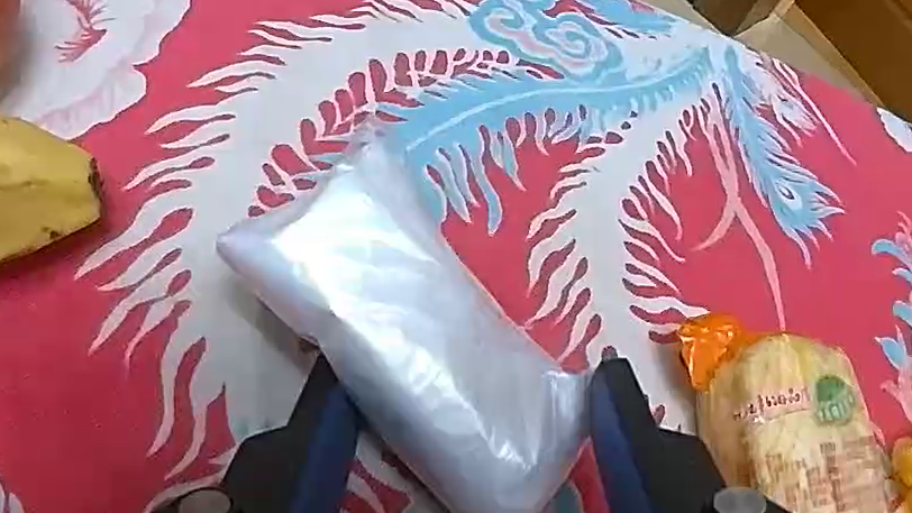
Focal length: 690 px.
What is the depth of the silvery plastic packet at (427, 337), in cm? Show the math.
True size ≈ 6.5 cm
Edges: (304, 198), (560, 486)
Size in the image = √((560 − 304)² + (486 − 198)²) = 385 px
Distance from the camera = focal length × true size ÷ size in the image = 690 × 6.5 ÷ 385 = 11.6 cm
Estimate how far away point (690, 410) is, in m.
0.15
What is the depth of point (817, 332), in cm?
17.8
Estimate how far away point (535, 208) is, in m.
0.17
